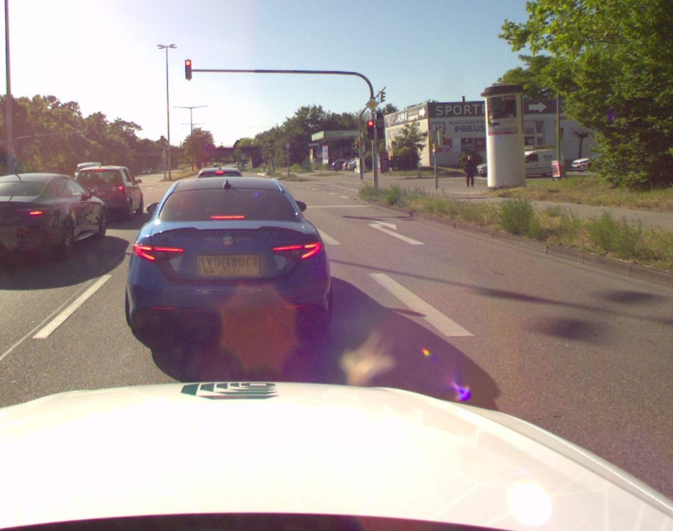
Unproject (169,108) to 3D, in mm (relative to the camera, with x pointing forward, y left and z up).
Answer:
(57309, 17809, 16193)

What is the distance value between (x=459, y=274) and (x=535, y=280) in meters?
0.92

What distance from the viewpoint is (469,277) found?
8421mm

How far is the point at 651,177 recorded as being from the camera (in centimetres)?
1665

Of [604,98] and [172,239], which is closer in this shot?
[172,239]

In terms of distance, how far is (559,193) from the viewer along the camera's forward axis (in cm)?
1889

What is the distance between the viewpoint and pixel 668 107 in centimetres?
1543

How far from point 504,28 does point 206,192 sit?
24773mm

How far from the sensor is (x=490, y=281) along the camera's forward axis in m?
8.14

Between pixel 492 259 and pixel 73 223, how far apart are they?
6.94 metres

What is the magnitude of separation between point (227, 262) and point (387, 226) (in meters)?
10.5

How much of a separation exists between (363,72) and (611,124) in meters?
10.8

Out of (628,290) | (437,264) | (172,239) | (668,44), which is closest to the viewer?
(172,239)

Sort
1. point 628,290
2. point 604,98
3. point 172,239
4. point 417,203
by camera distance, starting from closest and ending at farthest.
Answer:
point 172,239 → point 628,290 → point 604,98 → point 417,203

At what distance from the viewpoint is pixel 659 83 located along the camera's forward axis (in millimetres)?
16217

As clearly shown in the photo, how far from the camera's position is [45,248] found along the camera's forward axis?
8361mm

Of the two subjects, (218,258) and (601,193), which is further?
(601,193)

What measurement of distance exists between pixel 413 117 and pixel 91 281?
56.2 m

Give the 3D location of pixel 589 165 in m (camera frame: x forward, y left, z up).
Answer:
(17.81, -6.89, 2.92)

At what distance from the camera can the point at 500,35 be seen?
2615 centimetres

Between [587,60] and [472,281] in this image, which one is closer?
[472,281]

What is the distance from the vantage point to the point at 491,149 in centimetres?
2391

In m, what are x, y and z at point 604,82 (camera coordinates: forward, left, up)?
(16.59, -6.96, 4.91)
